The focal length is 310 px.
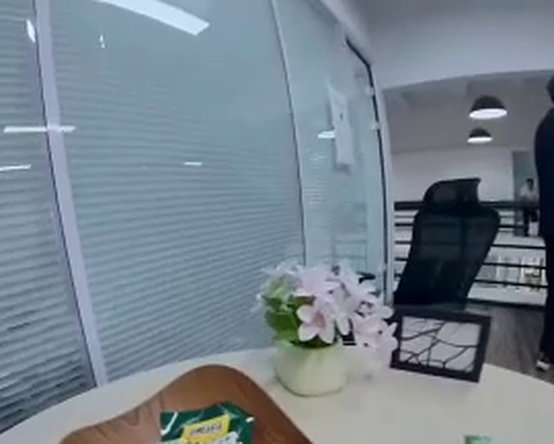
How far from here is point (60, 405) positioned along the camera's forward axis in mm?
371

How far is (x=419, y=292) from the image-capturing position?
1569 mm

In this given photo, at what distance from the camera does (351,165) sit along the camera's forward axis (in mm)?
2213

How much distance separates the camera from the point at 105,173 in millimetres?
642

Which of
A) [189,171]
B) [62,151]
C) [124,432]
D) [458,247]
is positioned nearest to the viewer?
[124,432]

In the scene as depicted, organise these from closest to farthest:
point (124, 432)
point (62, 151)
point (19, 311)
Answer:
point (124, 432), point (19, 311), point (62, 151)

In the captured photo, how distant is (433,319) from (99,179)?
702 millimetres

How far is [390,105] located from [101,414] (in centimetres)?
403.2

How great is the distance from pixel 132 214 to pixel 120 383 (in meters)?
0.40

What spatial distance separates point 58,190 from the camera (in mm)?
535

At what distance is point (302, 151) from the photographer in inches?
60.56

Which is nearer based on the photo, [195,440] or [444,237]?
[195,440]

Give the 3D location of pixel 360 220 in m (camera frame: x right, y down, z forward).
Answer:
(0.589, -0.017, 2.322)

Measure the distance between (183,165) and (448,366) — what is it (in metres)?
0.77

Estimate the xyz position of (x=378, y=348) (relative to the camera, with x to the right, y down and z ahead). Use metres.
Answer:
(0.155, 0.174, 0.438)

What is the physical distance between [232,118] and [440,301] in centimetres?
121.1

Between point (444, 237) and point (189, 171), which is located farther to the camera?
point (444, 237)

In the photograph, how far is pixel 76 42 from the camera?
0.61 metres

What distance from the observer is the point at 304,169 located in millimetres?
1539

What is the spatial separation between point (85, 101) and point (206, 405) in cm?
67.4

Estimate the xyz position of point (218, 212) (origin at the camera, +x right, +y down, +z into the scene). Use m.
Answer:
(-0.178, -0.032, 0.975)

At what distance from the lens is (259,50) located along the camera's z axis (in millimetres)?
1290

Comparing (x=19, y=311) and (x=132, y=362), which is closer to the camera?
(x=19, y=311)
